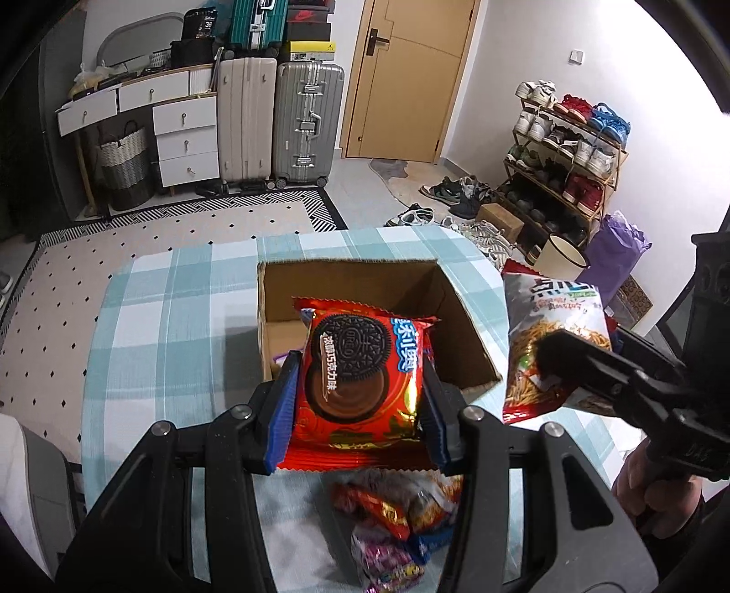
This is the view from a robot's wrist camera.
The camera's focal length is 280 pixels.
In this picture, how far from the camera is the surface at x=417, y=214 (cm)? Digits only.
126.4
The snack bag at x=548, y=329 or the shoe rack at x=566, y=155: which one is nearer the camera?
snack bag
Let me check the distance from the open cardboard box at x=456, y=301 to the red Oreo packet at x=361, y=379. (in cm) Digits only.
20.8
Which is at less depth: the surface at x=162, y=150 or the wooden door at x=411, y=78?
surface at x=162, y=150
Are the camera and the red Oreo packet at x=361, y=379 separated by more than 20 centimetres?
nope
How far is the open cardboard box at x=456, y=301 from me, looking through this camera (cm)? Digits only.
27.5
I'd like the distance from the camera to the surface at x=248, y=137. (in cm) Digits only.
122.6
